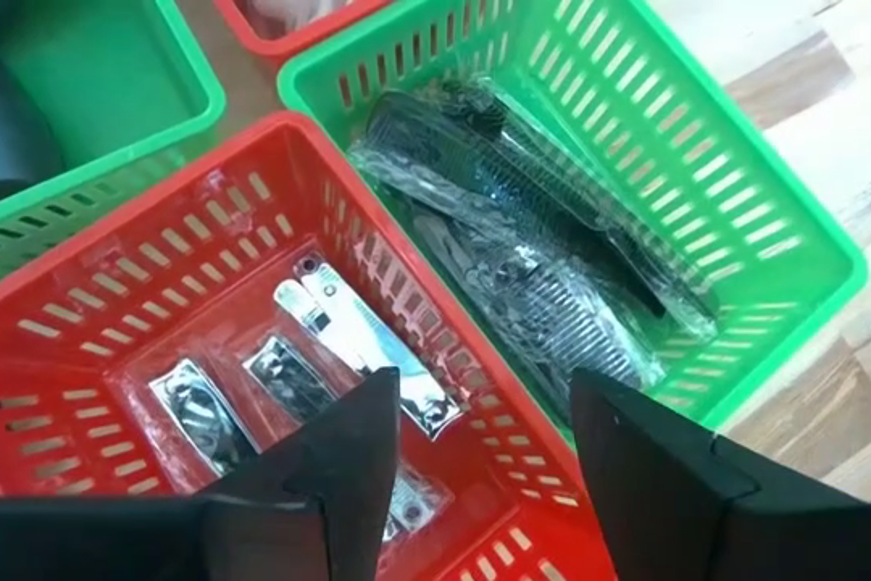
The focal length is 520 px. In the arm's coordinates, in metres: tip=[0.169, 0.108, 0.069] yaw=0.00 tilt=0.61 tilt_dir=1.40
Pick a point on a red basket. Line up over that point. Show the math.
Red basket: pixel (33, 346)
Spot straight below the gripper: (460, 401)
Error right in the image ≈ -0.120 m
Error up in the image ≈ 0.013 m
Image right, in the arm's axes = (cos(yaw), sin(yaw)) = (cos(0.00), sin(0.00)) = (1.000, 0.000)
Image up, in the arm's axes = (-sin(yaw), cos(yaw)) = (0.000, 1.000)
Move = error right × image right + error up × image up = -0.120 × (1.000, 0.000) + 0.013 × (0.000, 1.000) = (-0.120, 0.013) m
New position = tip + move = (0.169, 0.108) + (-0.120, 0.013) = (0.049, 0.121) m
Length of the move = √((-0.120)² + 0.013²) = 0.121 m
Lined up already (within 0.02 m)? 0.121 ≥ 0.02, so no
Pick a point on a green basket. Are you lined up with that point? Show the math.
Green basket: pixel (599, 73)
Spot straight below the gripper: (460, 401)
Error right in the image ≈ 0.051 m
Error up in the image ≈ 0.116 m
Image right, in the arm's axes = (cos(yaw), sin(yaw)) = (cos(0.00), sin(0.00)) = (1.000, 0.000)
Image up, in the arm's axes = (-sin(yaw), cos(yaw)) = (0.000, 1.000)
Move = error right × image right + error up × image up = 0.051 × (1.000, 0.000) + 0.116 × (0.000, 1.000) = (0.051, 0.116) m
New position = tip + move = (0.169, 0.108) + (0.051, 0.116) = (0.220, 0.224) m
Length of the move = √(0.051² + 0.116²) = 0.127 m
Lined up (within 0.02 m)? 0.127 ≥ 0.02, so no
